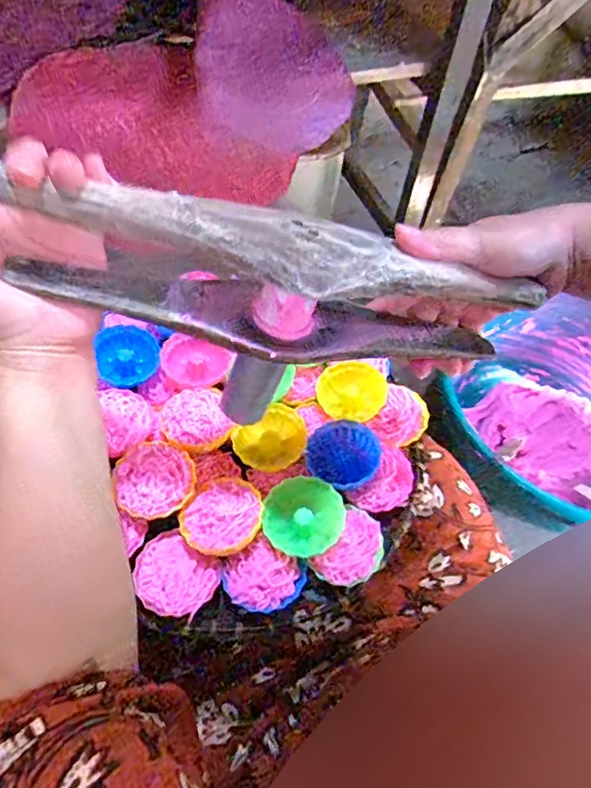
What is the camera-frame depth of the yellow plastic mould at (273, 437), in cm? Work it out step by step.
Edge pixels: (241, 460), (303, 420)
Actual size parallel to the image plane ~ 6.3 cm
Size in pixels = sqrt((303 - 241)**2 + (460 - 420)**2) = 74 px
Focal length ~ 530 px
Distance from the camera = focal length * actual size / size in pixels = 530 * 6.3 / 74 = 45.1 cm
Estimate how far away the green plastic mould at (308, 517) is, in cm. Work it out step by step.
Edge pixels: (261, 518), (345, 518)
Actual size parallel to the image plane ~ 6.4 cm
Size in pixels = 345 - 261 = 84 px
Distance from the camera = focal length * actual size / size in pixels = 530 * 6.4 / 84 = 40.4 cm
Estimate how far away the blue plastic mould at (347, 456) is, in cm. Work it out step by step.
Edge pixels: (305, 455), (381, 455)
Actual size parallel to the image plane ~ 6.3 cm
Size in pixels = 381 - 305 = 76 px
Distance from the camera = focal length * actual size / size in pixels = 530 * 6.3 / 76 = 43.9 cm
